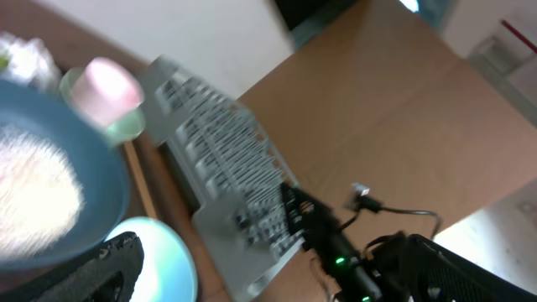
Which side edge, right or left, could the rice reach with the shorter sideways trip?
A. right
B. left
B.
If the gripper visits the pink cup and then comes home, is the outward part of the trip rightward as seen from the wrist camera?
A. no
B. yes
A.
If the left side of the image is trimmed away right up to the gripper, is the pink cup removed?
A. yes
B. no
A.
